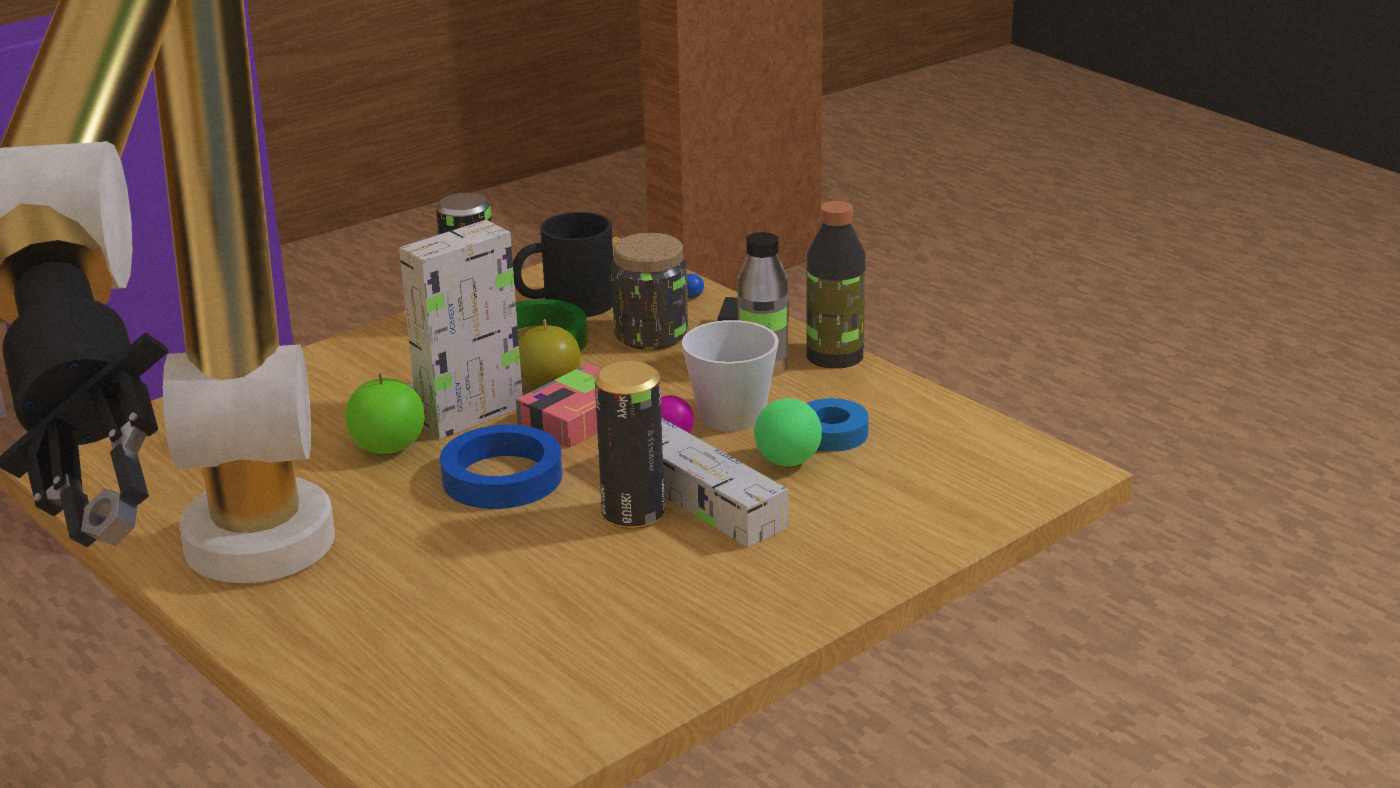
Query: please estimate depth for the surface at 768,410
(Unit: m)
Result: 1.7
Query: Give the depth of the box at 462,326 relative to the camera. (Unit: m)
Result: 1.7
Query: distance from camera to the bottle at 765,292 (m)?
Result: 1.8
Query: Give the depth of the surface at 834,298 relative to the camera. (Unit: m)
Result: 1.8
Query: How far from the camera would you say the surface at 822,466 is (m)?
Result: 1.7
